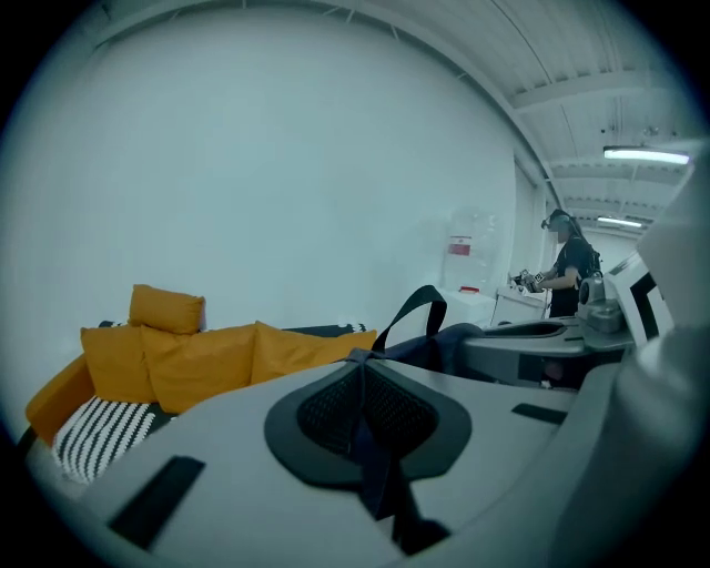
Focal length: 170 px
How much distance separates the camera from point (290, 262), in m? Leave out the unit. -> 0.70
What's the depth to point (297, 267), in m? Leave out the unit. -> 0.71
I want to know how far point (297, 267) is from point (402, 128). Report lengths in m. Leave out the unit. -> 0.94
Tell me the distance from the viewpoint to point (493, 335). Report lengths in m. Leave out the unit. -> 0.12
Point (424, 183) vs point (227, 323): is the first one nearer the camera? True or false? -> False
